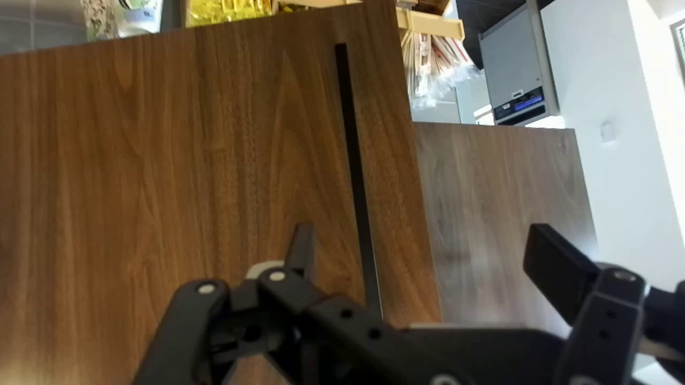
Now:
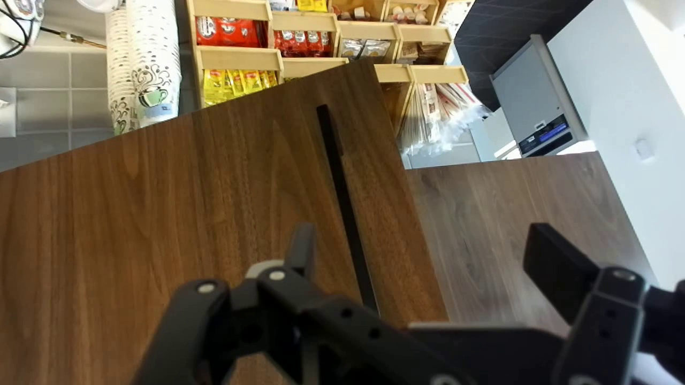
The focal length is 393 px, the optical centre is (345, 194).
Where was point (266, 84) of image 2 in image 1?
[259, 6]
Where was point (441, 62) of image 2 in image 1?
[440, 12]
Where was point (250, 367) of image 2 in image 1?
hidden
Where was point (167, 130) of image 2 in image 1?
[166, 42]
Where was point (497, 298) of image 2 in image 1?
[461, 255]
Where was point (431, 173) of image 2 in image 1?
[417, 128]
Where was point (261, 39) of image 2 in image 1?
out of view
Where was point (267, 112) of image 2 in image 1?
[278, 41]
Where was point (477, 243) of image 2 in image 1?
[450, 201]
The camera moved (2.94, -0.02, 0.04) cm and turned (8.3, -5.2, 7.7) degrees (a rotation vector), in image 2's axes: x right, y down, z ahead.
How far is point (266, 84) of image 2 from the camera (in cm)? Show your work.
In image 1: (259, 6)
Lens distortion: small
Corrected for the turn = (259, 6) rotated by (-8.3, 5.2, -7.7) degrees = (280, 84)
Parallax in x = 280 - 266 = 14 px
Pixels from centre = 280 - 345 = -65 px
Depth = (focal length * move right - pixels from centre * move ahead) / parallax = (393 * 2.94 - (-65) * 0.04) / 14 = (1155.42 - (-2.6)) / 14 = 1158.02 / 14 = 82.7 cm
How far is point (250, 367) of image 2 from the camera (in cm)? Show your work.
In image 1: hidden, so can't triangulate
Estimated depth: about 28.5 cm
